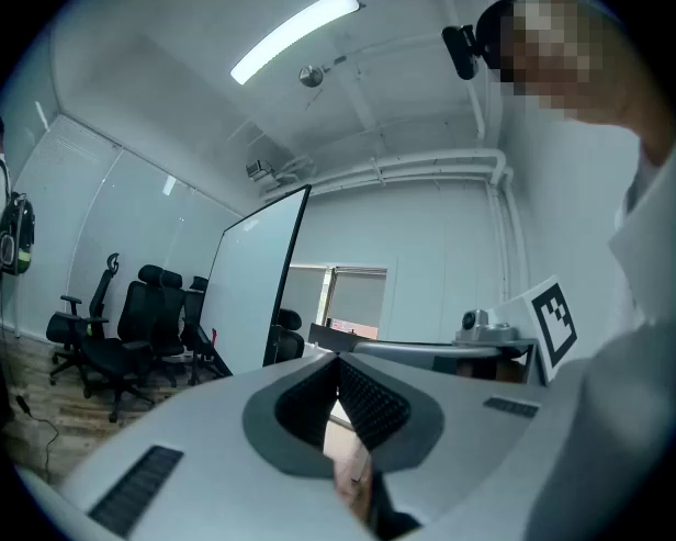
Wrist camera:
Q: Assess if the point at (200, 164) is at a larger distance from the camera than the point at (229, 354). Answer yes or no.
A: Yes.
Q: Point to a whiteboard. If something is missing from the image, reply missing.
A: (257, 284)
